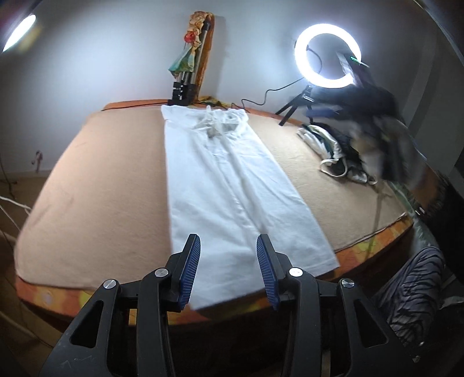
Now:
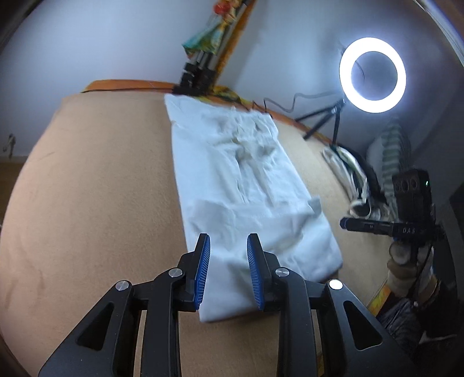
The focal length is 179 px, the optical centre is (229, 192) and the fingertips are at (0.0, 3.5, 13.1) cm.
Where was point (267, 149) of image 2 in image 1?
[231, 125]
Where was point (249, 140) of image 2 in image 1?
[218, 123]
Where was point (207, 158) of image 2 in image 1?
[187, 139]
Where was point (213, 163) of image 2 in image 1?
[192, 142]
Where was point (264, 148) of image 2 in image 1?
[228, 125]
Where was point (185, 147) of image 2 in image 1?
[172, 133]
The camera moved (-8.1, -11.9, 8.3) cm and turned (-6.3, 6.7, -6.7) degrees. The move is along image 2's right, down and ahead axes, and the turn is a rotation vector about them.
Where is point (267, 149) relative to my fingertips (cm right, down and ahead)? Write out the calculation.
Match in image 1: (231, 125)
Lens distortion: small
With the camera's turn undone = (231, 125) rotated by (6.3, -6.7, 6.7) degrees = (219, 101)
Disparity in x = 219 - 267 = -48 px
Pixels from centre = 219 - 229 = -10 px
Depth = (focal length * move right - pixels from centre * move ahead) / disparity = (179 * (-8.1) - (-10) * 8.3) / (-48) = (-1449.9 - (-83)) / (-48) = -1366.9 / (-48) = 28.5 cm
Right of the camera ~ 6.3 cm
Down from the camera ~ -7.1 cm
Offset = (right, down, depth) - fingertips = (6.3, -7.1, 28.5) - (0.0, 3.5, 13.1) = (6.3, -10.6, 15.4) cm
Between the fingers? no
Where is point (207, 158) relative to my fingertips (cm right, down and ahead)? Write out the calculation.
Match in image 1: (187, 139)
Lens distortion: too large to triangulate
Depth ~ 23.8 cm
Right of the camera = (x - centre x) * depth / focal length = (207 - 229) * 23.8 / 179 = -2.9 cm
Down from the camera = (y - centre y) * depth / focal length = (158 - 192) * 23.8 / 179 = -4.5 cm
Offset = (right, down, depth) - fingertips = (-2.9, -4.5, 23.8) - (0.0, 3.5, 13.1) = (-2.9, -8.0, 10.7) cm
Between the fingers? no
